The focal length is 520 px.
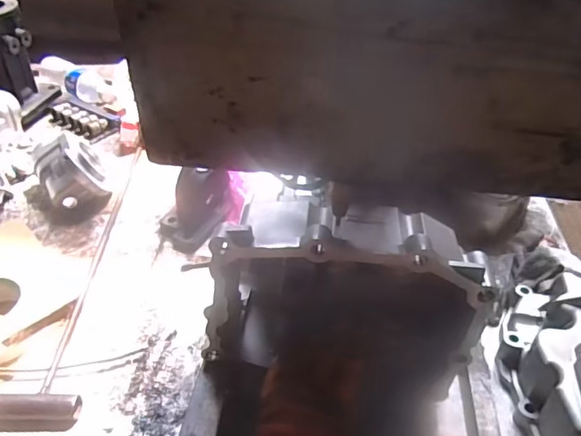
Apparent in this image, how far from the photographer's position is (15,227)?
0.773 metres

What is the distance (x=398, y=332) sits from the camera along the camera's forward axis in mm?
534

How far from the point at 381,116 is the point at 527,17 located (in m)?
0.075

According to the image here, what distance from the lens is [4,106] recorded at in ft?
3.020

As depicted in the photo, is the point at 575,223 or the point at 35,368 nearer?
the point at 35,368

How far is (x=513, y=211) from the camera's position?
741mm

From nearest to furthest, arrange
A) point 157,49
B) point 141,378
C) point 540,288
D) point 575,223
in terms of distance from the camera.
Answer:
point 157,49 < point 141,378 < point 540,288 < point 575,223

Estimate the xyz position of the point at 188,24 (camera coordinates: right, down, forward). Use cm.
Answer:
(-4.7, -9.0, 24.0)

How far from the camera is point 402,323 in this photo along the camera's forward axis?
53.5 cm

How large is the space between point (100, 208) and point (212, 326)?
414mm

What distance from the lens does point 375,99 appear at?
0.251m

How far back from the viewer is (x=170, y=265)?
0.709 meters

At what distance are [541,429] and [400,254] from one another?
10.55 inches

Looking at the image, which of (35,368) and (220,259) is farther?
(35,368)

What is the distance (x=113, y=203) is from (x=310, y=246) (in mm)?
504

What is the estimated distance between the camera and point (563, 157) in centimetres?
26.4

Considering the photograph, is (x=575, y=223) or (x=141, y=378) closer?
(x=141, y=378)

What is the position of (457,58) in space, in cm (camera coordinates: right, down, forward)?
(7.4, -7.1, 23.1)

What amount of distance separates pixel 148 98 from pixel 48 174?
1.971 ft

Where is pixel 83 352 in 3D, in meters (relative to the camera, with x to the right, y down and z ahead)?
(-0.234, 0.153, 0.586)

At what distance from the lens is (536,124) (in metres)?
0.252

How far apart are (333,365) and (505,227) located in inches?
16.57

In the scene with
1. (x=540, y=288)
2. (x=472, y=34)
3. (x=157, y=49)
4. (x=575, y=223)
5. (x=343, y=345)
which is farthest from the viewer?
(x=575, y=223)
